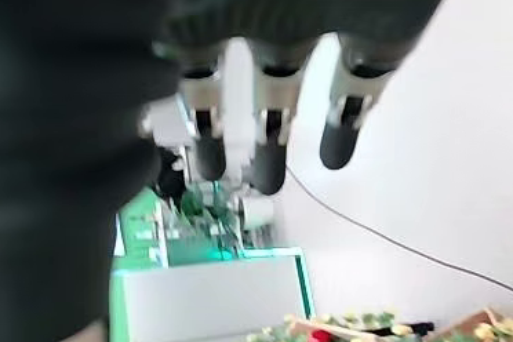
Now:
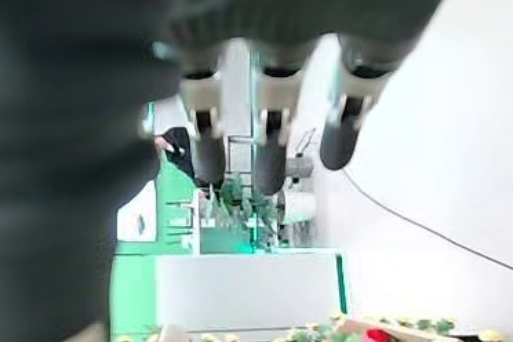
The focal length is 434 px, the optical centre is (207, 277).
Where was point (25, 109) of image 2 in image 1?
on the gripper
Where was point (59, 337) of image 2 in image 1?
on the gripper
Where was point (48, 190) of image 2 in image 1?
on the gripper
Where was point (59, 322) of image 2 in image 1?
on the gripper
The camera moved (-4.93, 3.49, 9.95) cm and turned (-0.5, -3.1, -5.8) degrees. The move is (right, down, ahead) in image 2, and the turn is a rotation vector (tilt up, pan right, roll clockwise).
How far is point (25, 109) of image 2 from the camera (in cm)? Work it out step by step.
Same point in image 1: it moves with the camera, so can't triangulate
Depth ≈ 4.9 cm
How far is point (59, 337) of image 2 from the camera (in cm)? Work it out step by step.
Same point in image 1: it moves with the camera, so can't triangulate
Depth ≈ 6.8 cm
